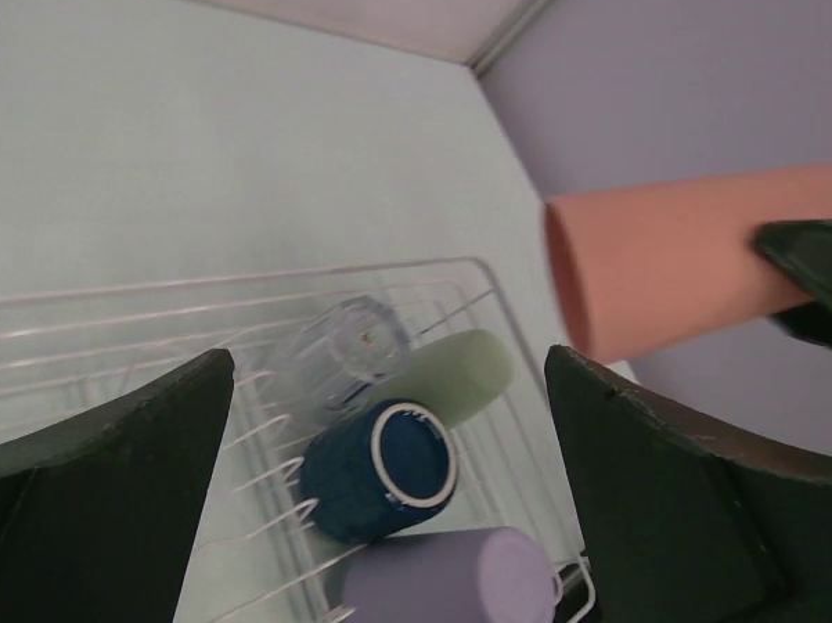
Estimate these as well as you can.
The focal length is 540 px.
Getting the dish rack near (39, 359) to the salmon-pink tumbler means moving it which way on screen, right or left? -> Right.
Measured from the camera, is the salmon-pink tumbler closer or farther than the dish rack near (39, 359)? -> Closer.
